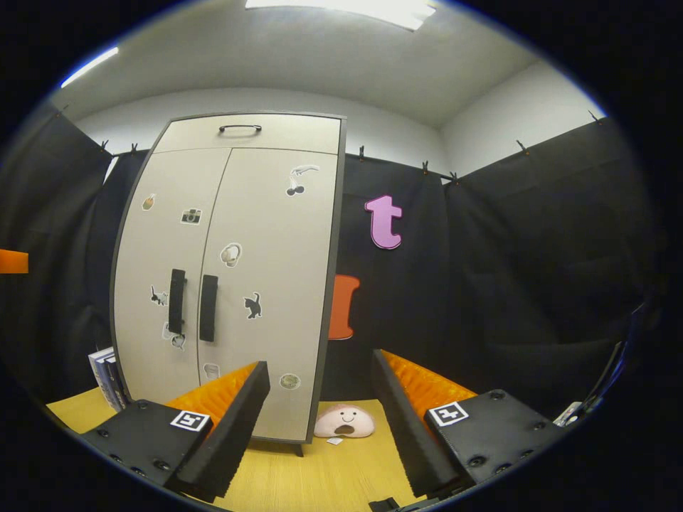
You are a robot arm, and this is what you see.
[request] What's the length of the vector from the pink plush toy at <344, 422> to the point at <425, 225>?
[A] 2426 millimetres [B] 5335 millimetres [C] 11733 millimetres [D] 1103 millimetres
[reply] [D] 1103 millimetres
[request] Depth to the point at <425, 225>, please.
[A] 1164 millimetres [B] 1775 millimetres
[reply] [A] 1164 millimetres
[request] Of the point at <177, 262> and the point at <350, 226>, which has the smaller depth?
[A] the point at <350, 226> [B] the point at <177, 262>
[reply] [B] the point at <177, 262>
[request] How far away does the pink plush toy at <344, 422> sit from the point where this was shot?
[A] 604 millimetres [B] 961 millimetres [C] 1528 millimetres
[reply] [A] 604 millimetres
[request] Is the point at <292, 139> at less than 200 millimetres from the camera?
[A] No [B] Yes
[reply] [A] No
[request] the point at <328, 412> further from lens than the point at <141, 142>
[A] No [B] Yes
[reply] [A] No
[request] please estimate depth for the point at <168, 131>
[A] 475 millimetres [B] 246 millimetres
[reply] [A] 475 millimetres
